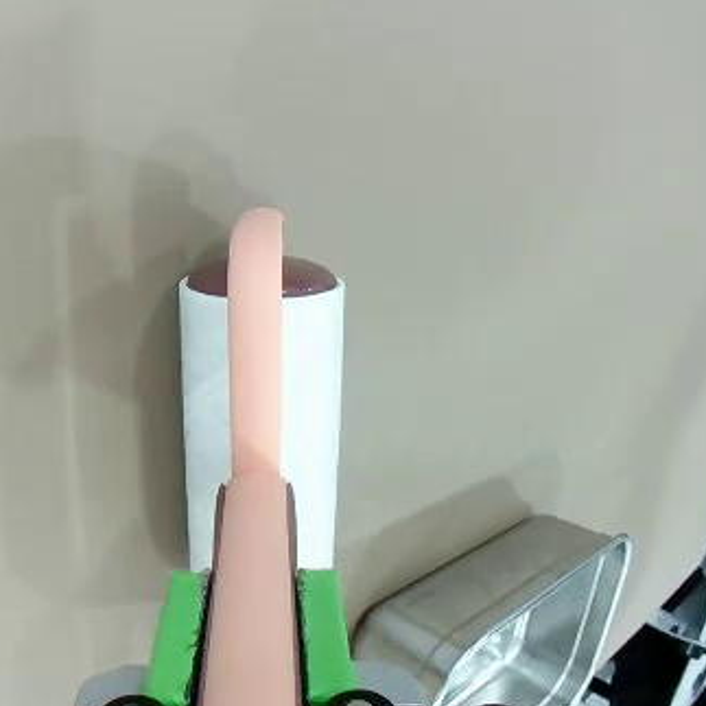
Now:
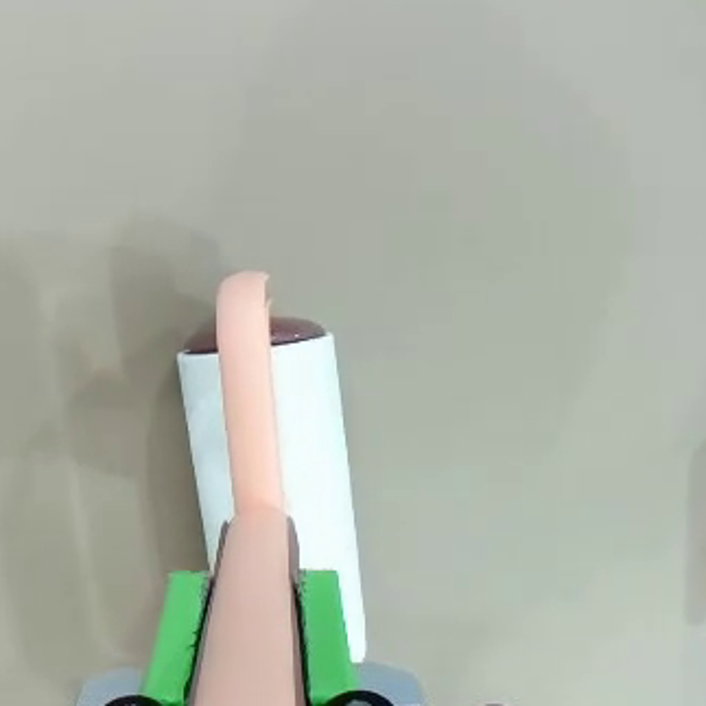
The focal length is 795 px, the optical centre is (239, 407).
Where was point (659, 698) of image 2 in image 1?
out of view
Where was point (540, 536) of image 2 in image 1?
out of view
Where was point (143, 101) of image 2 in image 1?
out of view
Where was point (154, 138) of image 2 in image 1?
out of view
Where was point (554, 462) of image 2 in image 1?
out of view
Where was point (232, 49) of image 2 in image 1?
out of view
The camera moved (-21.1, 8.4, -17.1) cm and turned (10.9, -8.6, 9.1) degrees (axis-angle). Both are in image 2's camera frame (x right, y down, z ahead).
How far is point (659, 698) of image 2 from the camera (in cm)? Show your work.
Match in image 1: out of view, so can't triangulate
Depth by eye ≈ 44.8 cm
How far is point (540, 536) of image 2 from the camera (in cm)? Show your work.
Match in image 1: out of view, so can't triangulate
Depth by eye ≈ 35.3 cm
